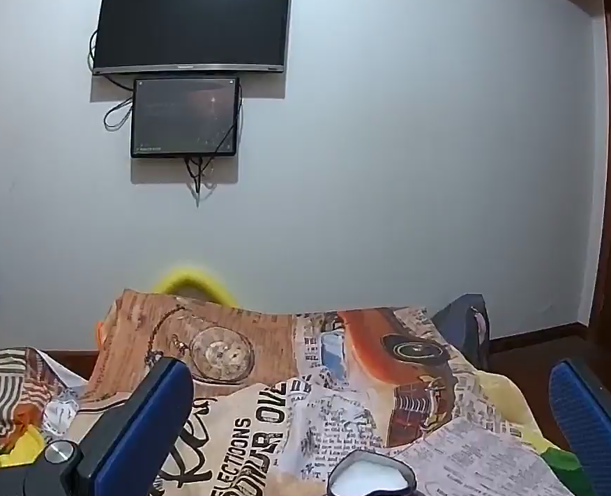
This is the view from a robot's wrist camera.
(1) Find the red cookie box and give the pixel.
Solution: red cookie box not found
(2) Report the depth value at the spot at x=402, y=172. Measure in millimetres. Roughly is fine. Say it as you would aloud.
Solution: one thousand seven hundred twenty-two millimetres
(3) Tell me how far it is between the spot at x=134, y=407 and the spot at x=506, y=88. Measure in millimetres. Roughly is fine. Say it as you would aloud.
Solution: two thousand sixty-five millimetres
(4) closer one? the spot at x=77, y=451 / the printed newspaper-pattern cloth at x=266, y=439
Solution: the spot at x=77, y=451
